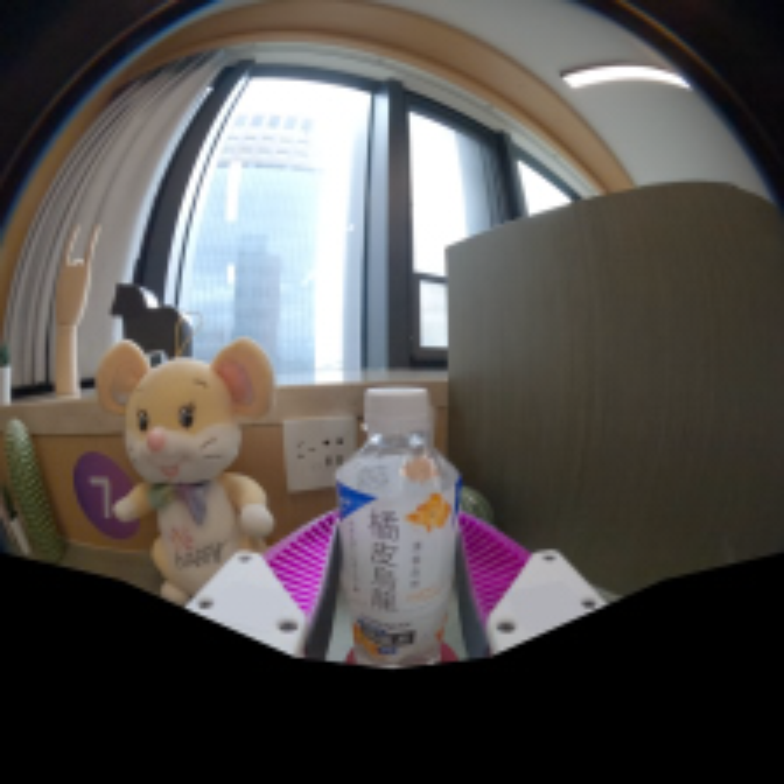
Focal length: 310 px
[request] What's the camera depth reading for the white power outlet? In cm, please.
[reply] 34
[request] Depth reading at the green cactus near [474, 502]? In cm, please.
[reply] 31
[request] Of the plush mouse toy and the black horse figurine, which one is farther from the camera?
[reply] black horse figurine
